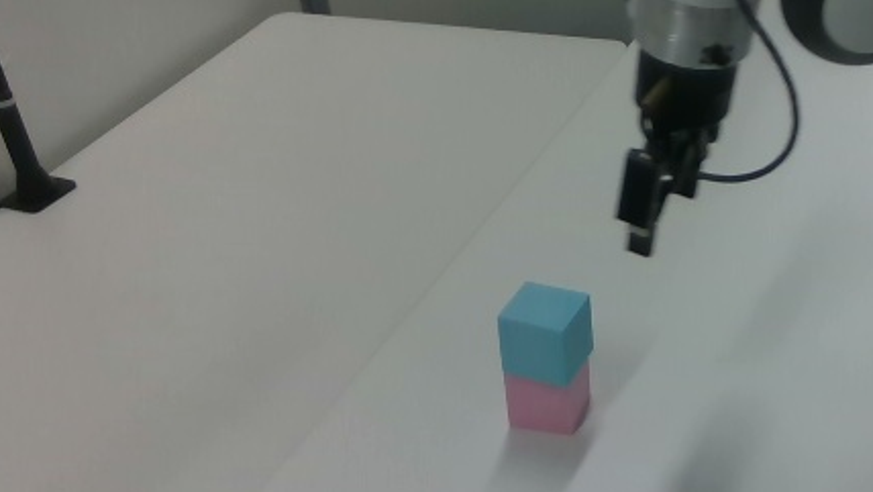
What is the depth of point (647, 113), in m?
0.913
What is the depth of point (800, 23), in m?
0.768
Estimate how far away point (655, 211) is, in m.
0.944
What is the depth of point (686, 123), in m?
0.906
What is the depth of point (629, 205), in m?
0.941
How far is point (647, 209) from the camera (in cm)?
92.1
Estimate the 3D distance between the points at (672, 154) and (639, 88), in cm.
5.4
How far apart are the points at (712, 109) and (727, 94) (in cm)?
1.6
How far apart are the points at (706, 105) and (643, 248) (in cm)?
13.0
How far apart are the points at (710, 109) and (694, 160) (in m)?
0.118
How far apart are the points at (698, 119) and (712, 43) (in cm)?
6.7
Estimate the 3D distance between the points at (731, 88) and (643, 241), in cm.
13.7
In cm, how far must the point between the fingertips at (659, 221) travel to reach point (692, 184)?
4.6
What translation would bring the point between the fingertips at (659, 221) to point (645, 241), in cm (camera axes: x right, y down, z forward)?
-1.3, 2.0, -4.5
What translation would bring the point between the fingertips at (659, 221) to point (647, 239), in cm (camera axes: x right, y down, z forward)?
-1.2, 1.8, -4.7
